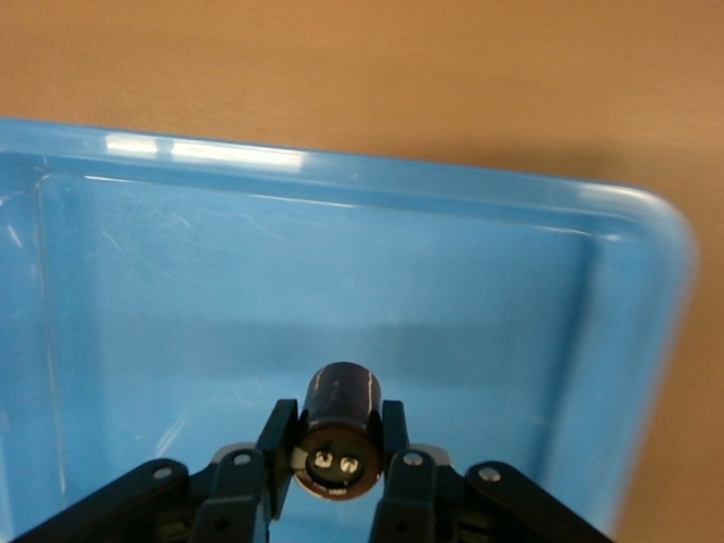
<question>what is the distance from camera to point column 274, row 54 minus the distance to point column 318, row 487</question>
<answer>5.9 centimetres.</answer>
<question>Quick one: depth of point column 471, row 463?</question>
<answer>25.1 centimetres.</answer>
<question>how far away is point column 171, row 516 from the camera in this shot</question>
<answer>10.5 centimetres.</answer>
<question>From the camera, how far is point column 476, row 372?</question>
<answer>23.6 centimetres.</answer>
<question>Guess how far point column 621, row 399 is from the lens.</question>
<answer>21.6 centimetres.</answer>
<question>From where this photo was taken, how far away is point column 31, row 516?</question>
<answer>25.2 centimetres.</answer>
